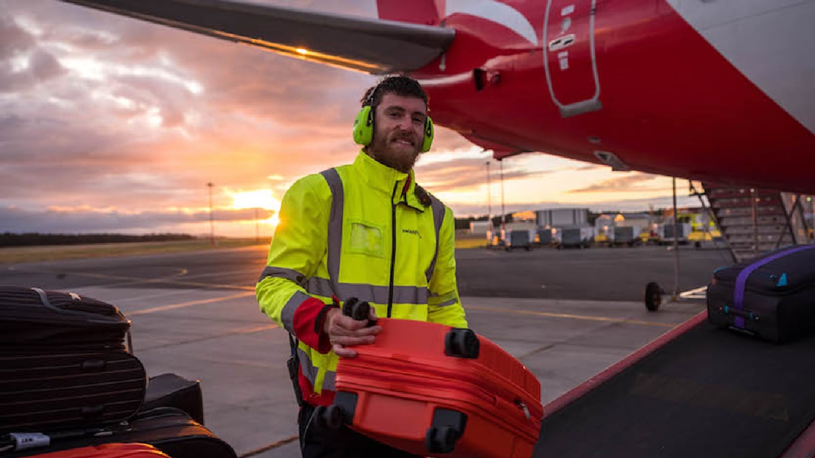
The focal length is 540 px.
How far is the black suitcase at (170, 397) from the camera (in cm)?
275.4
